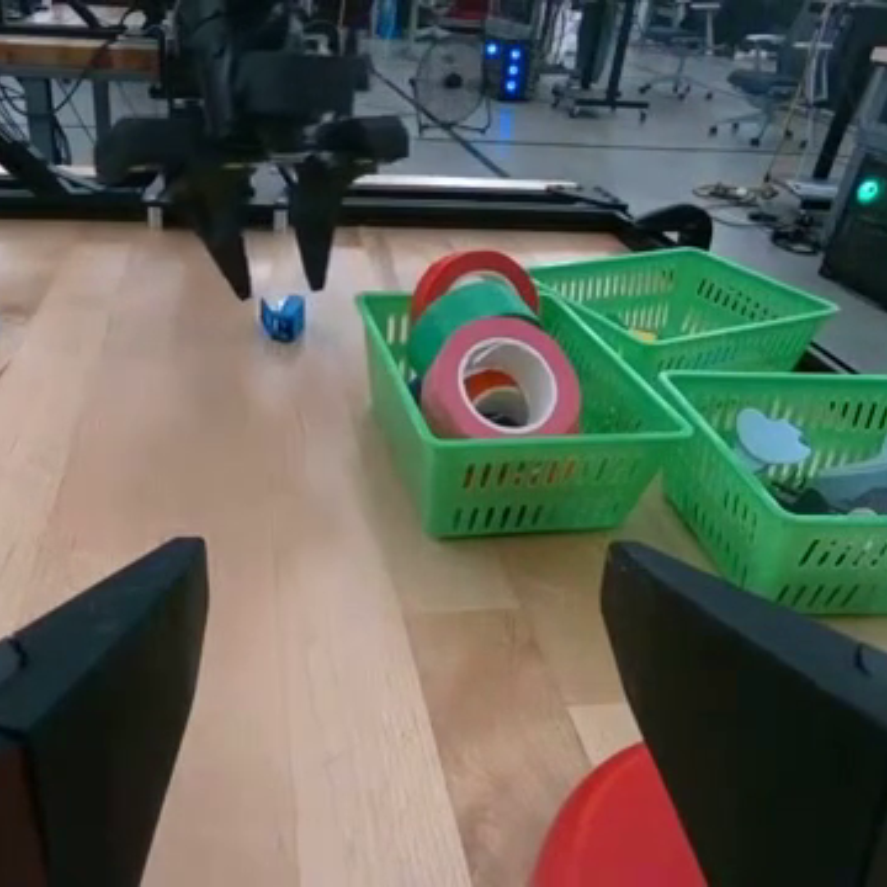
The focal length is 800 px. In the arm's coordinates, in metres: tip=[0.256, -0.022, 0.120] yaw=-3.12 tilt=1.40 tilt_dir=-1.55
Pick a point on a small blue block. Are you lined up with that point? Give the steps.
Small blue block: pixel (282, 316)
Where the gripper would land if it went straight down: below the image
Error right in the image ≈ -0.044 m
Error up in the image ≈ 0.384 m
Image right, in the arm's axes = (cos(yaw), sin(yaw)) = (cos(-3.12), sin(-3.12)) = (-1.000, -0.022)
Image up, in the arm's axes = (-sin(yaw), cos(yaw)) = (0.022, -1.000)
Move = error right * image right + error up * image up = -0.044 * (-1.000, -0.022) + 0.384 * (0.022, -1.000) = (0.052, -0.383) m
Target = tip + move = (0.256, -0.022) + (0.052, -0.383) = (0.308, -0.405) m
Length of the move = sqrt(0.052^2 + (-0.383)^2) = 0.387 m
Lined up (within 0.02 m)? 0.387 >= 0.02, so no
